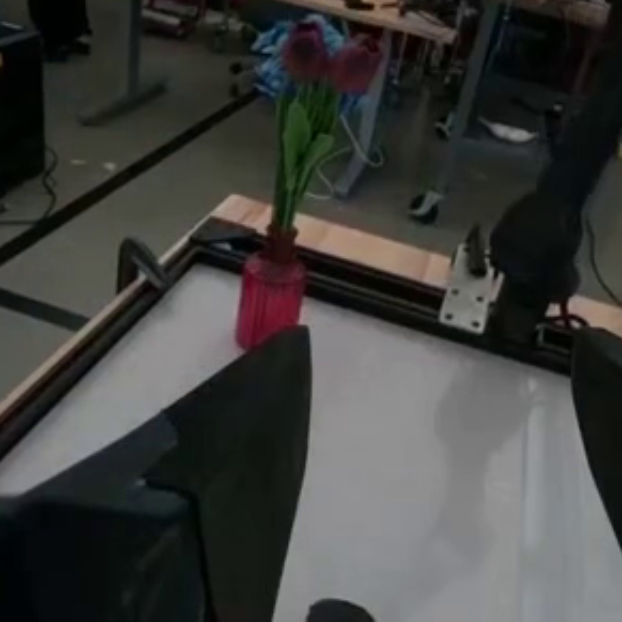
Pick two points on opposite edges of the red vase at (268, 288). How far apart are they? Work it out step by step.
Physical span ≈ 5.5 cm
Endpoints: (243, 286), (304, 293)
Span in the image = √((304 - 243)² + (293 - 286)²) = 61 px
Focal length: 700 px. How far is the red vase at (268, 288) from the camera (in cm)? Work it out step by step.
Distance from the camera = focal length × physical span / span in the image = 700 × 5.5 / 61 = 63.1 cm
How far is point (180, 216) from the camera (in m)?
2.567
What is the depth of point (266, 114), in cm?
372.3
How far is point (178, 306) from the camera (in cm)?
71.1
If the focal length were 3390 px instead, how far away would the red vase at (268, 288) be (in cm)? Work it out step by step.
Distance from the camera = focal length × physical span / span in the image = 3390 × 5.5 / 61 = 305.7 cm
